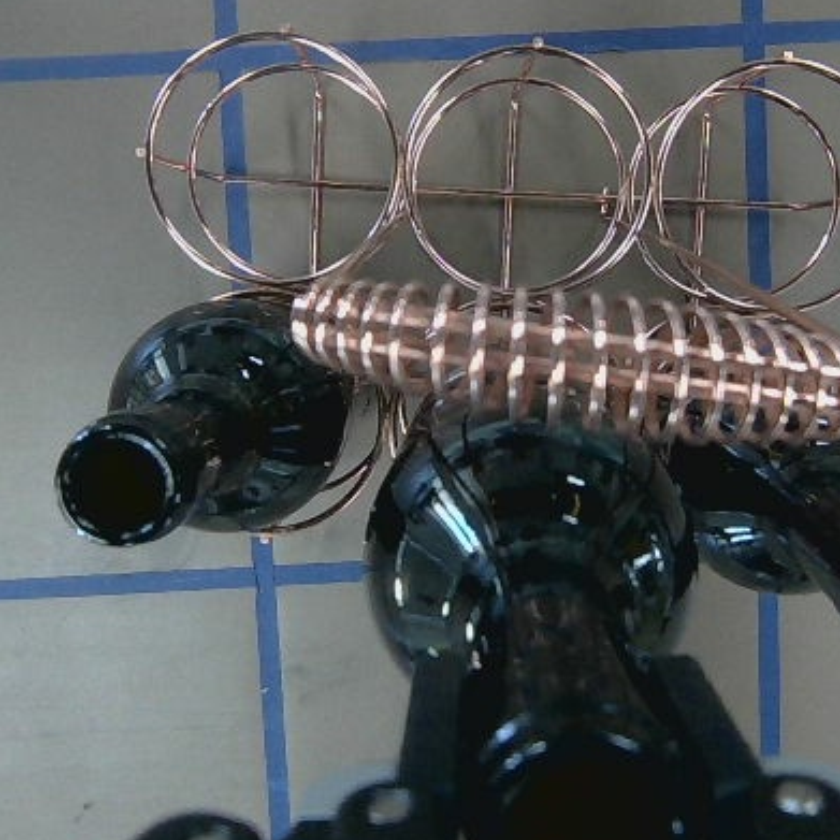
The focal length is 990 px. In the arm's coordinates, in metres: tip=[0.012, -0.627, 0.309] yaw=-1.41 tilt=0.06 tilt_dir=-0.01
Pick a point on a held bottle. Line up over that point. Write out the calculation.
Held bottle: pixel (533, 548)
Spot straight below the gripper: (506, 454)
Gap right in the image ≈ -0.003 m
Gap up in the image ≈ 0.022 m (measured in the arm's xy plane; from this camera angle, the point appears below the landing spot)
Image right, in the arm's axes = (cos(yaw), sin(yaw)) = (cos(-1.41), sin(-1.41)) = (0.160, -0.987)
Image up, in the arm's axes = (-sin(yaw), cos(yaw)) = (0.987, 0.160)
Move = gap right · image right + gap up · image up = -0.003 · (0.160, -0.987) + 0.022 · (0.987, 0.160) = (0.021, 0.006) m
New position = tip + move = (0.012, -0.627) + (0.021, 0.006) = (0.033, -0.621) m
Length of the move = √(0.021² + 0.006²) = 0.022 m
Lined up to begin with (within 0.02 m)? 0.022 ≥ 0.02, so no
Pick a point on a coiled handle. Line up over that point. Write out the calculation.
Coiled handle: pixel (654, 364)
Spot straight below the gripper: (506, 454)
Gap right in the image ≈ 0.011 m
Gap up in the image ≈ 0.058 m
Image right, in the arm's axes = (cos(yaw), sin(yaw)) = (cos(-1.41), sin(-1.41)) = (0.160, -0.987)
Image up, in the arm's axes = (-sin(yaw), cos(yaw)) = (0.987, 0.160)
Move = gap right · image right + gap up · image up = 0.011 · (0.160, -0.987) + 0.058 · (0.987, 0.160) = (0.059, -0.002) m
New position = tip + move = (0.012, -0.627) + (0.059, -0.002) = (0.071, -0.629) m
Length of the move = √(0.059² + (-0.002)²) = 0.059 m
Lined up to begin with (within 0.02 m)? 0.059 ≥ 0.02, so no
